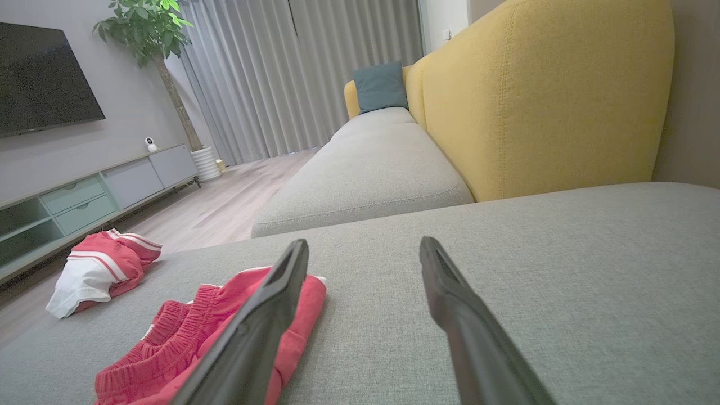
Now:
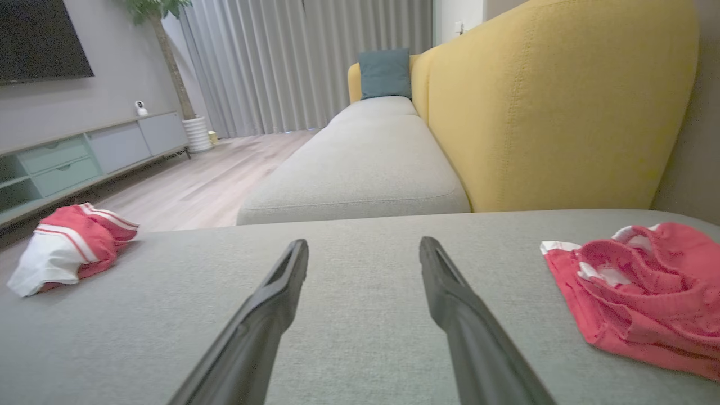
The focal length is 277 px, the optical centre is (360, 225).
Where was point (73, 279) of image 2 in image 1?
[106, 297]
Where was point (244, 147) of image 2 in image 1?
[251, 171]
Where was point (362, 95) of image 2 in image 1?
[360, 110]
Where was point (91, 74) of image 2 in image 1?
[102, 117]
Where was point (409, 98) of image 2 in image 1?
[406, 107]
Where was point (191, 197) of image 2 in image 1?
[204, 223]
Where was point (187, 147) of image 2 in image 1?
[196, 177]
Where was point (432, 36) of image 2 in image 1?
[422, 47]
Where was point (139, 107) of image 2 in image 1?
[149, 143]
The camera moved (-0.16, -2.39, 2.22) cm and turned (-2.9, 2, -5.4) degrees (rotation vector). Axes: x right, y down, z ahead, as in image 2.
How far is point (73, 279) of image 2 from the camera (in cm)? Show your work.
Match in image 1: (106, 297)
Lens distortion: too large to triangulate
Depth ≈ 36.2 cm
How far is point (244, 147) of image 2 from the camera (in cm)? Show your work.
Match in image 1: (251, 171)
Lens distortion: small
Corrected for the turn = (251, 171) rotated by (2.9, -2, 5.4) degrees = (245, 145)
Shift in y = 145 − 147 = -2 px, too small to triangulate
Depth ≈ 316.4 cm
